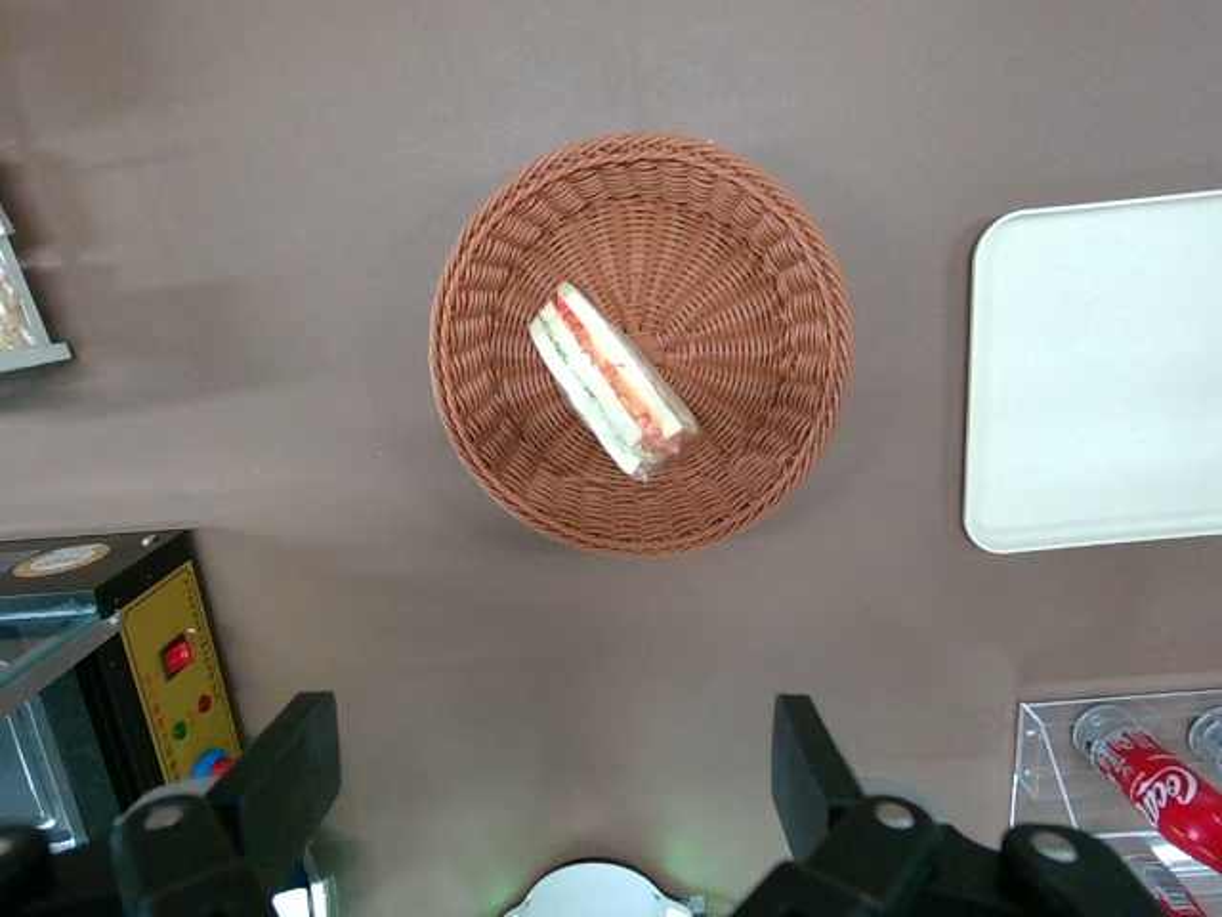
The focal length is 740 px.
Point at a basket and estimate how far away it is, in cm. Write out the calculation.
Position in the image: (501, 285)
Edge pixels: (628, 554), (652, 135)
Size in the image = sqrt((652 - 628)**2 + (554 - 135)**2) = 420 px
Actual size ~ 29.0 cm
Depth = focal length * actual size / size in the image = 740 * 29.0 / 420 = 51.1 cm
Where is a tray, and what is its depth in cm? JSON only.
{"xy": [1098, 371], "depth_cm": 56.5}
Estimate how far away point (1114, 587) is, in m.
0.617
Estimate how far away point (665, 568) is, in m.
0.617
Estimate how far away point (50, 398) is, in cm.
58.3
